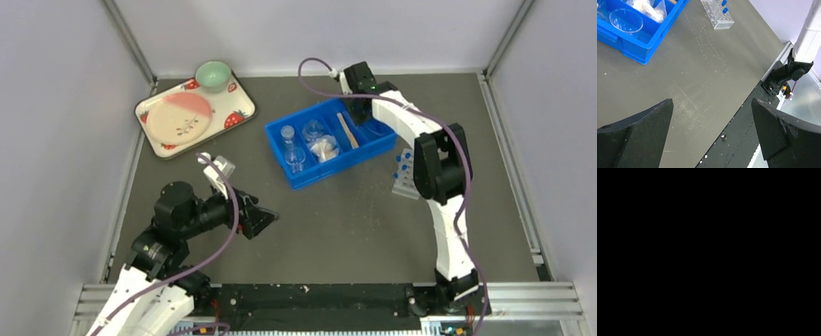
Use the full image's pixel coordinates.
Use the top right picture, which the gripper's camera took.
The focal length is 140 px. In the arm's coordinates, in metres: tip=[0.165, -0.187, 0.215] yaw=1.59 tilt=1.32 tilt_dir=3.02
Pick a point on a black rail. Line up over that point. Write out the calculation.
Black rail: pixel (744, 140)
Going straight down, the gripper lands at: (672, 124)
Error right in the image ≈ 0.210 m
Error up in the image ≈ -0.033 m
Image right, in the arm's axes = (cos(yaw), sin(yaw)) = (cos(1.59), sin(1.59)) = (-0.019, 1.000)
Image up, in the arm's axes = (-sin(yaw), cos(yaw)) = (-1.000, -0.019)
Move = error right × image right + error up × image up = 0.210 × (-0.019, 1.000) + (-0.033) × (-1.000, -0.019) = (0.029, 0.211) m
Target = tip + move = (0.165, -0.187) + (0.029, 0.211) = (0.194, 0.024) m
Distance to move = √(0.029² + 0.211²) = 0.213 m
Lined up before the move (within 0.02 m)? 0.213 ≥ 0.02, so no
